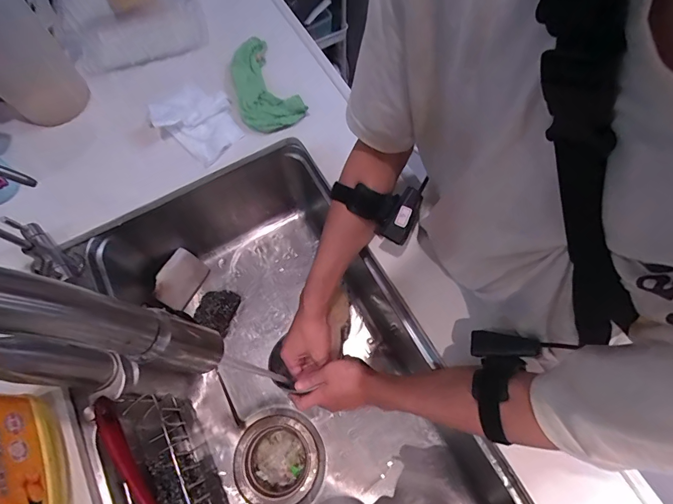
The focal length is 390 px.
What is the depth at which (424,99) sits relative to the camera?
0.340 metres

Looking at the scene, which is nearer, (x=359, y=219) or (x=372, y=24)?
(x=372, y=24)

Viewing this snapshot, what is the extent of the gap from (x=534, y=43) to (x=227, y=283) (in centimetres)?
65.2

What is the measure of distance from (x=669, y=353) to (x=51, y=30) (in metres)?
0.915

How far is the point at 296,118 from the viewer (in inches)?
24.57

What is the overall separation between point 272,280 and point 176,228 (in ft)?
0.652

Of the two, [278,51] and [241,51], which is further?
[278,51]

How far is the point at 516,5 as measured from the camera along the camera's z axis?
0.216 metres

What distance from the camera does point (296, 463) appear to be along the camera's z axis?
2.278 ft

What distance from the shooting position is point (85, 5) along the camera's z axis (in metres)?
0.723

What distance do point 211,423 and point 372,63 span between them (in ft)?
1.976

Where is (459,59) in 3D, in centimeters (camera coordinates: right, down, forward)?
(8.5, -13.3, 27.2)

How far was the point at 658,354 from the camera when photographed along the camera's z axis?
10.26 inches

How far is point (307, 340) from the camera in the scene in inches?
21.82

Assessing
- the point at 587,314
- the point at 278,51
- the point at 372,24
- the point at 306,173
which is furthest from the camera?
the point at 278,51

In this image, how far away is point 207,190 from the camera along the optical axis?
62.9 centimetres

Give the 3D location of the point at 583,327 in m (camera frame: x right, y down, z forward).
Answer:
(0.253, 0.077, 0.401)

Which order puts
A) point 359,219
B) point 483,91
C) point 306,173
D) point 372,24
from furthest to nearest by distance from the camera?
1. point 306,173
2. point 359,219
3. point 372,24
4. point 483,91

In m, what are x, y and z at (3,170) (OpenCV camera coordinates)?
(-0.287, -0.070, 0.337)

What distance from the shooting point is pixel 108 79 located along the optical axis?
2.317ft

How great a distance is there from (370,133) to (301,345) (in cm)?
31.1

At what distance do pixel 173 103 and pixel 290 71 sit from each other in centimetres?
52.4

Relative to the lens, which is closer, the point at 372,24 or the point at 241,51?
the point at 372,24
